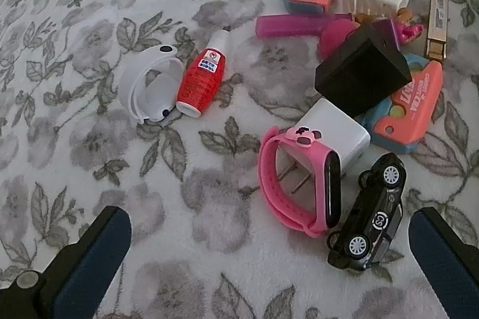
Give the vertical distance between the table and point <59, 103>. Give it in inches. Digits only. 0.0
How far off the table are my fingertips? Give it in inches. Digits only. 3.3
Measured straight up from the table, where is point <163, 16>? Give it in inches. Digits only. 0.0
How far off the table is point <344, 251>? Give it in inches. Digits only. 1.3
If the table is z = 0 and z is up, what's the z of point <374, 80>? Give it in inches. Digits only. 1.5
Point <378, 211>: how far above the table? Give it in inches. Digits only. 1.2
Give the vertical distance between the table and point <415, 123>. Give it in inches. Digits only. 0.8
